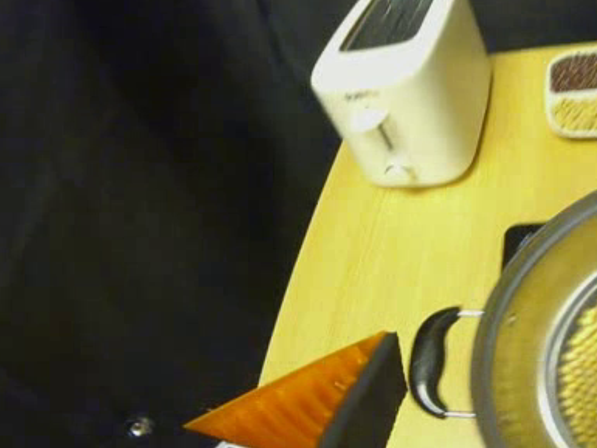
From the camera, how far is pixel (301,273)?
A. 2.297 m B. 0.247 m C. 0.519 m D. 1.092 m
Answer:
C.
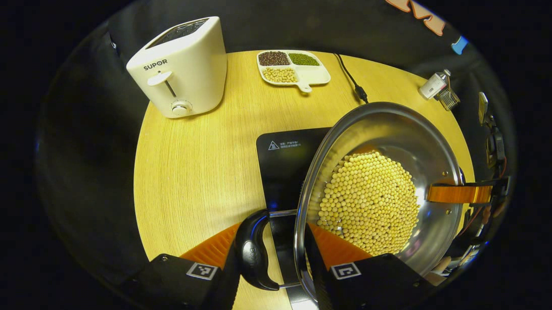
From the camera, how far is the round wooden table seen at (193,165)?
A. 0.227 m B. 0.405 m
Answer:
A.
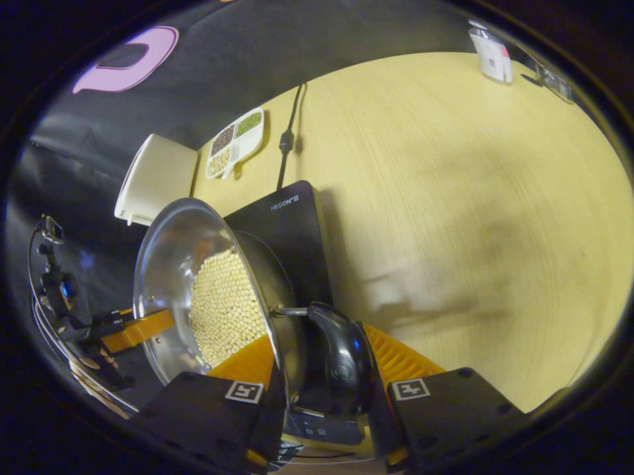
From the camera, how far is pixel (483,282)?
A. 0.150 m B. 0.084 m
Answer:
A.
